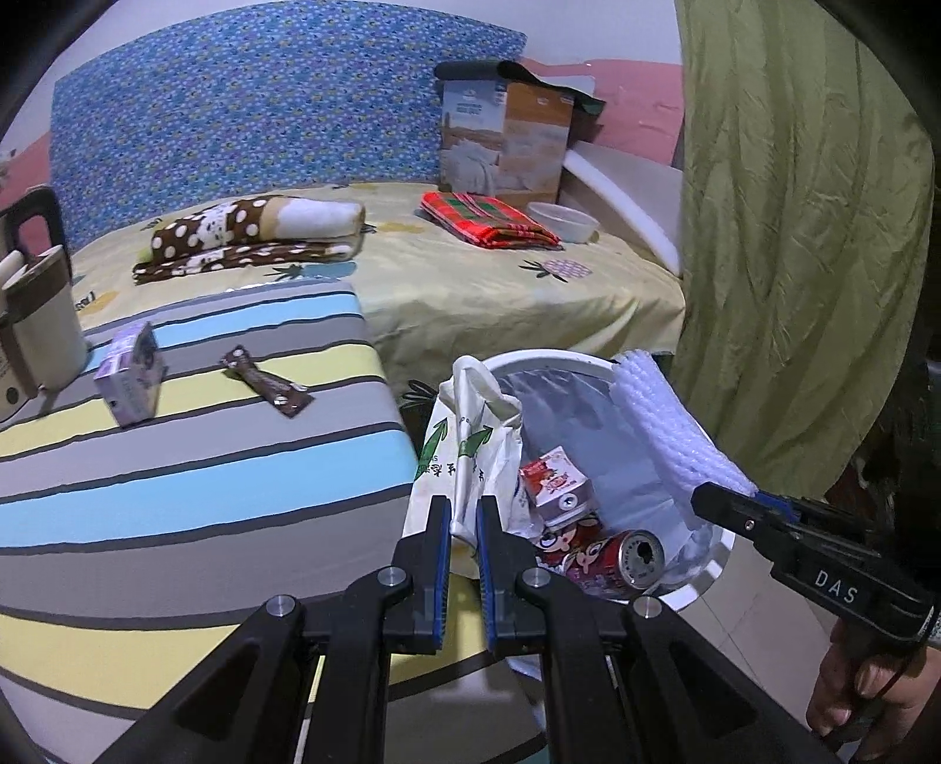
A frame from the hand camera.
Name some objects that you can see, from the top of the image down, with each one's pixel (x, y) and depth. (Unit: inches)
cardboard box: [503, 140], 34.8 in
red plaid cloth: [483, 221], 30.8 in
white bowl: [570, 225], 37.3 in
brown polka dot blanket: [264, 229], 21.5 in
brown candy wrapper: [289, 398], 9.1 in
red and white carton: [558, 491], 11.4 in
white bowl: [723, 540], 7.6 in
red soda can: [553, 547], 12.0 in
red soda can: [624, 565], 9.1 in

